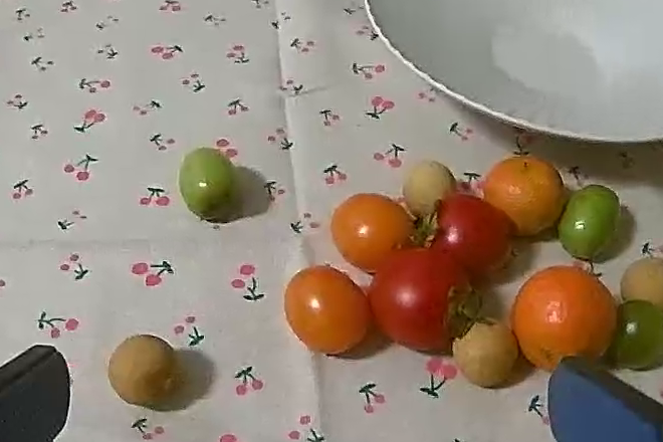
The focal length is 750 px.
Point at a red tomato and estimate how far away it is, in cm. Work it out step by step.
Position in the image: (423, 303)
Edges: (382, 264), (461, 332)
Size in pixels = √((461 − 382)² + (332 − 264)²) = 104 px
Actual size ≈ 3.9 cm
Distance = focal length × actual size ÷ size in pixels = 750 × 3.9 ÷ 104 = 28.1 cm
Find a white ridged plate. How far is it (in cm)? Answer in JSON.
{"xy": [540, 22], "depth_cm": 43.0}
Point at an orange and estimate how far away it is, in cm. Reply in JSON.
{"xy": [563, 312], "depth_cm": 26.2}
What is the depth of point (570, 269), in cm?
27.4
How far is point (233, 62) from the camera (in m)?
0.412
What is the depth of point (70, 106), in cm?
38.6
